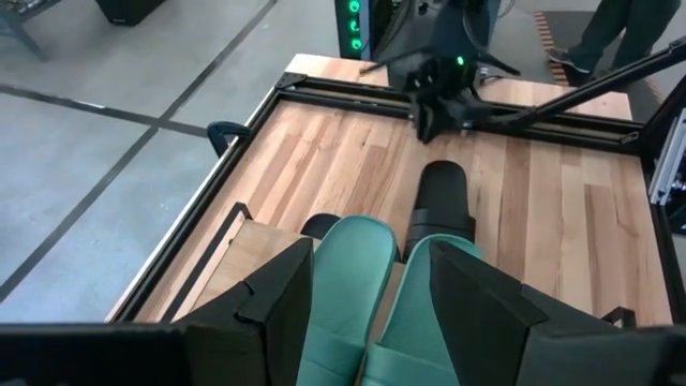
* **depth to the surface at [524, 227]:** 558 mm
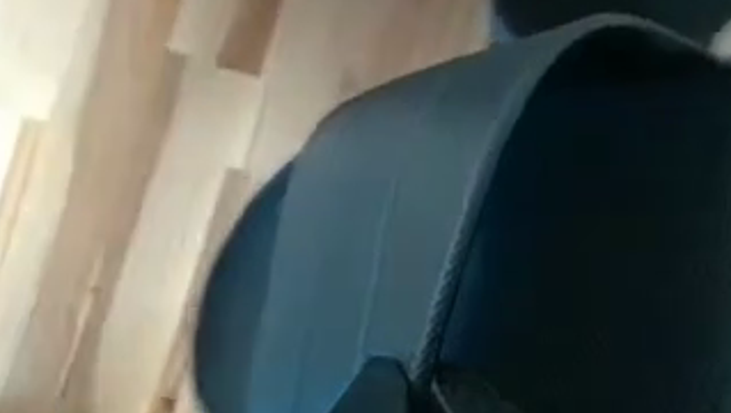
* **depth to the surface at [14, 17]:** 349 mm
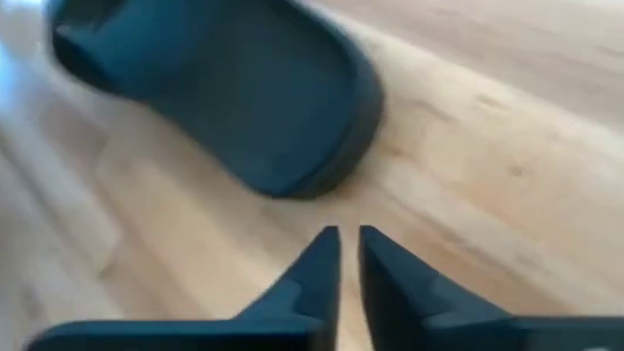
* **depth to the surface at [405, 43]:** 166 mm
